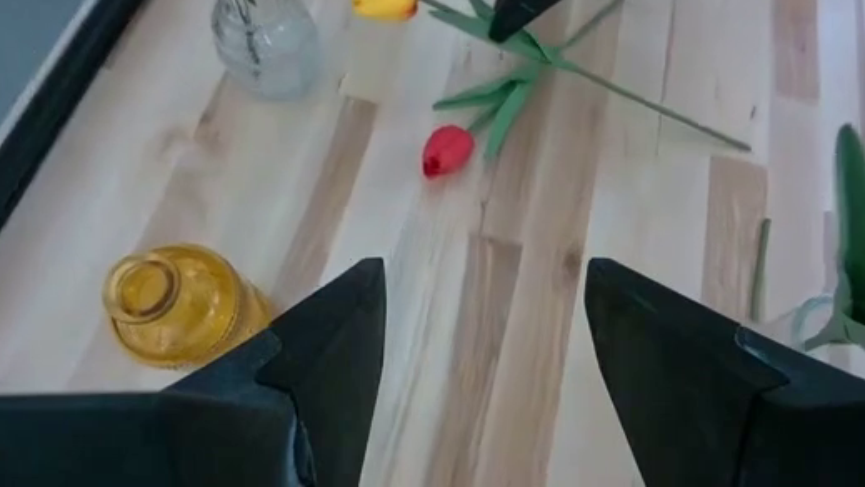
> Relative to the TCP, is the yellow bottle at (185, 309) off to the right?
No.
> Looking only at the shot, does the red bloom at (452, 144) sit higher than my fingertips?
Yes.
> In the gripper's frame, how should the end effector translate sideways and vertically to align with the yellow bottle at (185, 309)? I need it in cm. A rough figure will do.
Left by 13 centimeters, down by 9 centimeters.
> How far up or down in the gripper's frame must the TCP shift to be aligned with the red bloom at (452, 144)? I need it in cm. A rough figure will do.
Down by 4 centimeters.
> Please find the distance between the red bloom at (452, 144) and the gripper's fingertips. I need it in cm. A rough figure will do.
About 28 centimeters.
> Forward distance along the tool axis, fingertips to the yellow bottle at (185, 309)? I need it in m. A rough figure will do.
About 0.13 meters.
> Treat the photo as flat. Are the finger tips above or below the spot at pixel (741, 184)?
Below.
